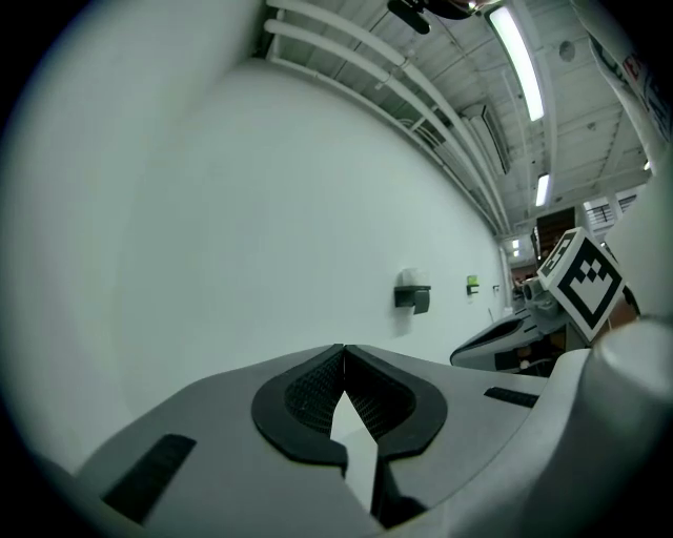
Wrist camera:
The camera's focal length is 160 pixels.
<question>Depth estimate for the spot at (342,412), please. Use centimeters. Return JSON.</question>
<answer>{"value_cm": 49.4}</answer>
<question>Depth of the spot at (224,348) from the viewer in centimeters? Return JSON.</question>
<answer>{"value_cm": 35.6}</answer>
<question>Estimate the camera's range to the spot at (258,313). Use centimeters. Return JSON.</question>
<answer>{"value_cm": 42.5}</answer>
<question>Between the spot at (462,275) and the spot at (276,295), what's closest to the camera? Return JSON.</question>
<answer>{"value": "spot at (276,295)"}</answer>
